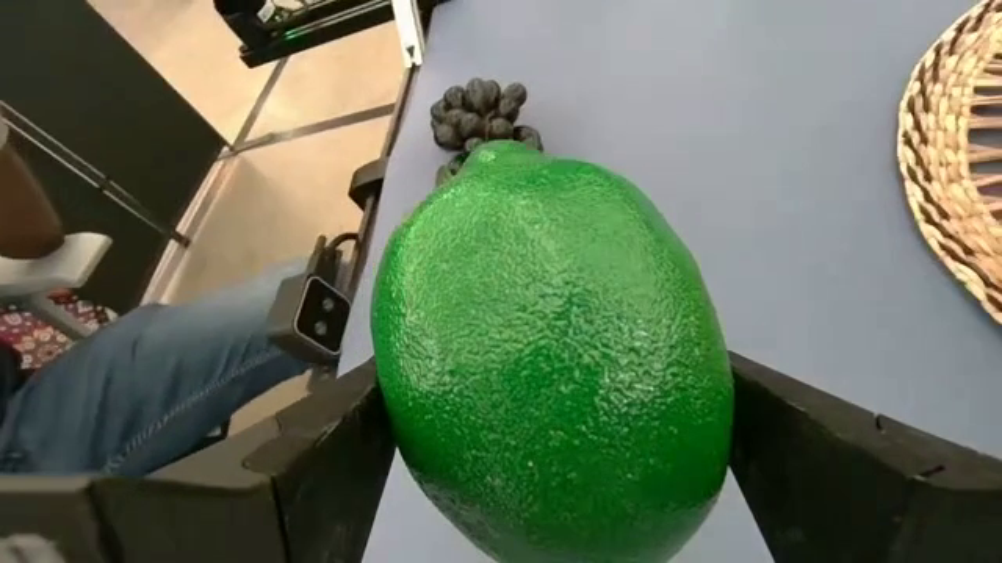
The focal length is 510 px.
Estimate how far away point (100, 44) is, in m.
1.858
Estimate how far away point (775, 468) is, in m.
0.081
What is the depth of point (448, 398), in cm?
7.9
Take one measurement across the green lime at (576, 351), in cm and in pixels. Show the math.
Actual size ≈ 5.9 cm
Edges: (376, 351), (725, 351)
Size in the image = 725 - 376 = 349 px
